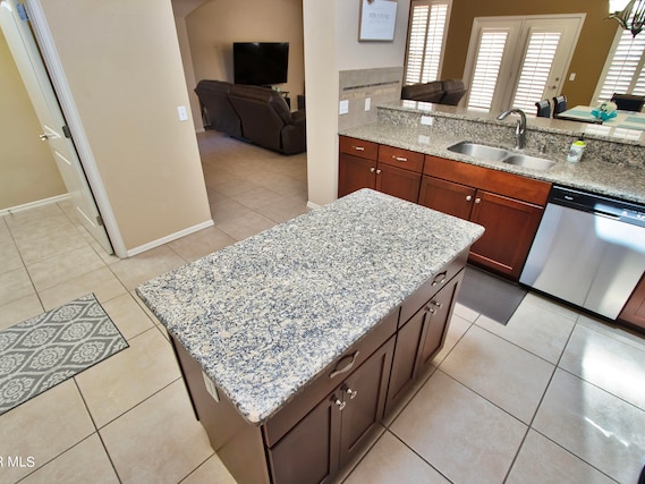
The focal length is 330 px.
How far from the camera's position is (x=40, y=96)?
2.44 metres

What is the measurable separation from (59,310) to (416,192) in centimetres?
273

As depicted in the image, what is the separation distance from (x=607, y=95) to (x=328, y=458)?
22.4 ft

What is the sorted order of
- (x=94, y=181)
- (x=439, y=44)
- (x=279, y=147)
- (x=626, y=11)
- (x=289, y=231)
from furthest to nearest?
(x=439, y=44)
(x=279, y=147)
(x=626, y=11)
(x=94, y=181)
(x=289, y=231)

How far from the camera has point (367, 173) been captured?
298cm

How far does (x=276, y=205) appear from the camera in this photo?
3681 mm

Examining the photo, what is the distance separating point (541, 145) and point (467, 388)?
1802 mm

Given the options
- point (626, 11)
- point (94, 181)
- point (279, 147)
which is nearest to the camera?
point (94, 181)

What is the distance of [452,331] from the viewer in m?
2.08

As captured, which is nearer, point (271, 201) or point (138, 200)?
point (138, 200)

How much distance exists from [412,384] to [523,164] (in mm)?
1853

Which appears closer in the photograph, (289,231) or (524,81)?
(289,231)

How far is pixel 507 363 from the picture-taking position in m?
1.88

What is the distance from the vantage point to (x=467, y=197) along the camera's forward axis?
2400 millimetres

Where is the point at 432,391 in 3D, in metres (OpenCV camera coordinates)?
(0.57, 0.77, 1.72)

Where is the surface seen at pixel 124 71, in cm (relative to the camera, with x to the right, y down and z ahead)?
(-139, -119, 229)

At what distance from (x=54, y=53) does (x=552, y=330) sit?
11.6 ft

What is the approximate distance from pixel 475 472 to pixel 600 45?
21.5ft

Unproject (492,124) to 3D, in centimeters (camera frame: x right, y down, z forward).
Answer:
(132, -91, 258)

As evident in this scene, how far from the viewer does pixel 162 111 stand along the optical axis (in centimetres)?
257

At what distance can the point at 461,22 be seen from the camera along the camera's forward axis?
6197 mm

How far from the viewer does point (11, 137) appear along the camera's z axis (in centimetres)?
327

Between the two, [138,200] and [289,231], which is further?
[138,200]
